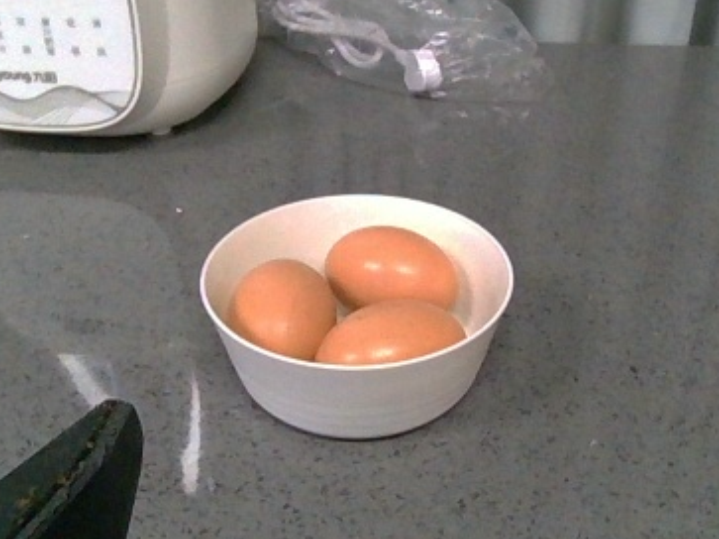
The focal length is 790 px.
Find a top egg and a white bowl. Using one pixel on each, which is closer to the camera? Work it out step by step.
Top egg: pixel (377, 264), depth ≈ 32.3 cm
White bowl: pixel (321, 399), depth ≈ 26.7 cm
Comparison: 26.7 < 32.3
Closer to the camera: white bowl
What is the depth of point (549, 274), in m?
0.39
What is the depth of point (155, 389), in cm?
31.4
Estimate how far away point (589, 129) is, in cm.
54.6
